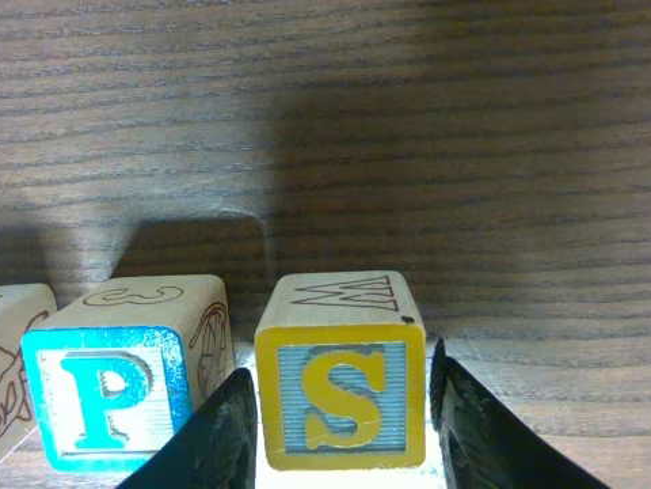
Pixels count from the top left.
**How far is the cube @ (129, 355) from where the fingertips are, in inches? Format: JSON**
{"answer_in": 1.7}

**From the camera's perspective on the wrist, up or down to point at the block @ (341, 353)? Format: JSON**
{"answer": "up"}

